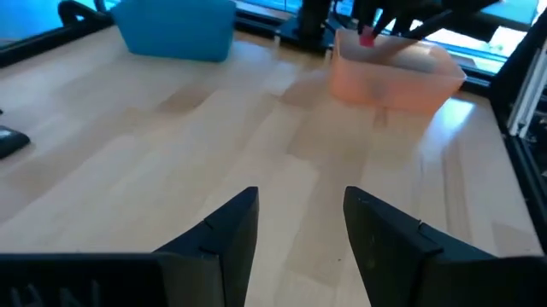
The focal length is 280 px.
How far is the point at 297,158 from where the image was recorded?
339 millimetres

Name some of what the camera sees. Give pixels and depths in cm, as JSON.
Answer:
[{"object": "orange bin", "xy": [395, 75], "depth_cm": 39.5}, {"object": "teal bin", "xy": [174, 32], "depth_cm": 44.9}]

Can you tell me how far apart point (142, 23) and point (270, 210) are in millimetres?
372

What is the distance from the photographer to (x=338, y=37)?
18.46 inches

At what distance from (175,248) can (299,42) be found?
55.1 cm

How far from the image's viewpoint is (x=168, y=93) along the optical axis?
40.5 centimetres

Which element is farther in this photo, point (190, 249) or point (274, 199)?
point (274, 199)

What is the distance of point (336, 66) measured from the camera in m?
0.418

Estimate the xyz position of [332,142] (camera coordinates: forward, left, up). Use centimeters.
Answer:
(36.7, -7.5, 1.8)

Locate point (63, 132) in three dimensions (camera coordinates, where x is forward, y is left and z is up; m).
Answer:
(0.325, 0.252, 0.028)

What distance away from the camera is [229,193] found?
290mm

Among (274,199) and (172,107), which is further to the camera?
(172,107)

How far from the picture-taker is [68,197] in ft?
0.868

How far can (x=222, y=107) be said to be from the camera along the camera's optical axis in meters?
0.395

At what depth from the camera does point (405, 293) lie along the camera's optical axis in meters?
0.066

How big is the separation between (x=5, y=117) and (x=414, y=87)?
53.6cm

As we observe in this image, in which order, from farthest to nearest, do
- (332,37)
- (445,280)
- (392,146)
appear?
1. (332,37)
2. (392,146)
3. (445,280)

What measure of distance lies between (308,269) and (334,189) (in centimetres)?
9.9
